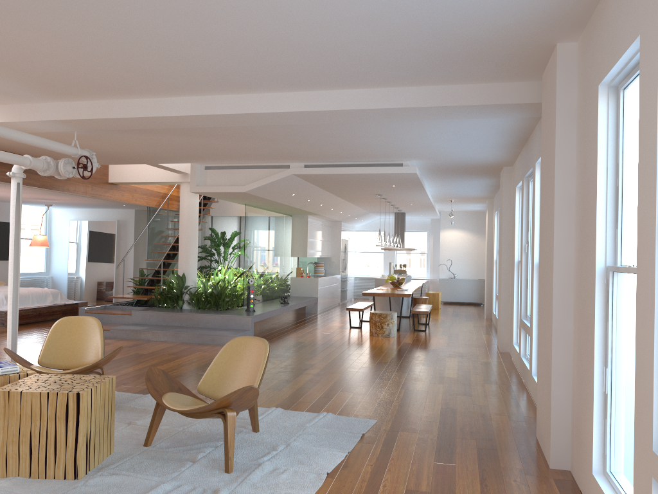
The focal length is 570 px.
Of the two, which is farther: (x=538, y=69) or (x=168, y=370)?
(x=168, y=370)

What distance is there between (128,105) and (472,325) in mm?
8314

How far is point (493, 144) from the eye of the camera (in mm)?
6715

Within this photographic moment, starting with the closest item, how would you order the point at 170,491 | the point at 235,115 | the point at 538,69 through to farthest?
1. the point at 170,491
2. the point at 538,69
3. the point at 235,115

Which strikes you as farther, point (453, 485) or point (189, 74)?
point (189, 74)

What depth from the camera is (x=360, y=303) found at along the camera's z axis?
11614 millimetres

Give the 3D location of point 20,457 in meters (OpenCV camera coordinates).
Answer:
(-1.83, 1.24, 3.38)

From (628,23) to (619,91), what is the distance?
56cm

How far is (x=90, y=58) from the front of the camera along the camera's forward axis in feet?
14.0

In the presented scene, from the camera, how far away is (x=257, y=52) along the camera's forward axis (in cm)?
406

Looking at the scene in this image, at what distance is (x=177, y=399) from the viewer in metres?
3.86

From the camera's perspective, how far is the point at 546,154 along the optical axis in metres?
4.15

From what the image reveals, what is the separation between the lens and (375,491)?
331cm

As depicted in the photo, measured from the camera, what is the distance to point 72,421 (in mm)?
3374

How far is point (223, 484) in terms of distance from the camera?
336cm

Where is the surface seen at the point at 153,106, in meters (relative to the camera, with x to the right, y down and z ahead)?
(-1.65, -1.32, 5.35)

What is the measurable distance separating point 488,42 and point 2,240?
1201cm

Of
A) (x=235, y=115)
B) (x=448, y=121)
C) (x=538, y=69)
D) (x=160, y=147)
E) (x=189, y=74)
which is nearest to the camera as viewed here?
(x=538, y=69)

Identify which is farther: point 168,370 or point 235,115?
point 168,370

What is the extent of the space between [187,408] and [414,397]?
2.59 meters

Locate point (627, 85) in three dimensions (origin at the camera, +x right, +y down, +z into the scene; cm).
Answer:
(157, -85, 299)

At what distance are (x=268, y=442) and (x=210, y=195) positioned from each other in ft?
18.8

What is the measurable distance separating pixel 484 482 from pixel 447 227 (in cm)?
1391
